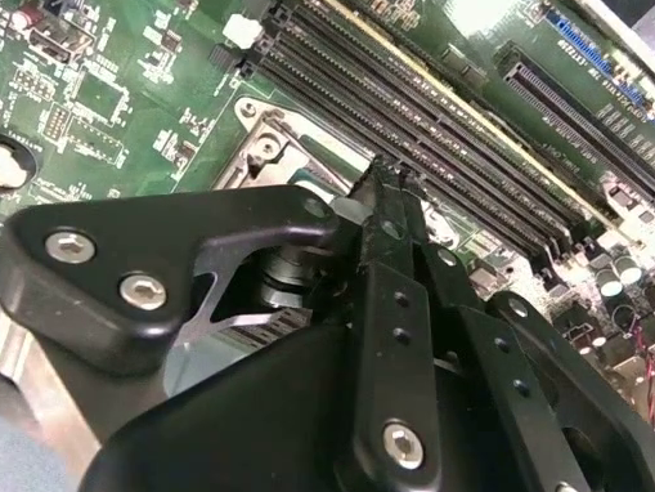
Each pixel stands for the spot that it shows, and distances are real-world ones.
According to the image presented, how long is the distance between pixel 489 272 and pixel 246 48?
0.131 m

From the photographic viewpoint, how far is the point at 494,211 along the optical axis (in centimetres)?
19.6

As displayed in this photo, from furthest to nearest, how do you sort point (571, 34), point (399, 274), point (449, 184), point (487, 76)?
point (449, 184)
point (487, 76)
point (571, 34)
point (399, 274)

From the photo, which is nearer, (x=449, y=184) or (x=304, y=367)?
(x=304, y=367)

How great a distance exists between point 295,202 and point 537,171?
4.38 inches

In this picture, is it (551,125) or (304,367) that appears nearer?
(304,367)

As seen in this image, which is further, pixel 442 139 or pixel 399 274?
pixel 442 139

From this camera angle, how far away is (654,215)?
18.9 centimetres

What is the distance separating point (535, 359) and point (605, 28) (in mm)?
66

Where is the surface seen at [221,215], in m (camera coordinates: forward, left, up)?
(0.094, 0.019, 0.006)

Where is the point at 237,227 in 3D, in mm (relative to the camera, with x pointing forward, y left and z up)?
(93, 16, 3)

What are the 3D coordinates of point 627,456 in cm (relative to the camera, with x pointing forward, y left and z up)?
(8.4, -5.0, -3.5)

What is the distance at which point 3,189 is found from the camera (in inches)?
8.12

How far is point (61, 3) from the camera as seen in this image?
15.6cm

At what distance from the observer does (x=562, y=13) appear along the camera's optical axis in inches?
4.53

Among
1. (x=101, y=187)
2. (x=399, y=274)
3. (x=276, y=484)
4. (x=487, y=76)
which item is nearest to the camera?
(x=276, y=484)

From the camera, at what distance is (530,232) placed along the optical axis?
19.7 centimetres

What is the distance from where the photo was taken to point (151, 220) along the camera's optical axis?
8.4cm

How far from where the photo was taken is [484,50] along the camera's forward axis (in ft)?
0.516

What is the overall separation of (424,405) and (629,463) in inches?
1.62

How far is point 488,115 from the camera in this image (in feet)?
0.551

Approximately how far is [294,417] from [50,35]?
0.149 m

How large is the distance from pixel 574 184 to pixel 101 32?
6.71 inches
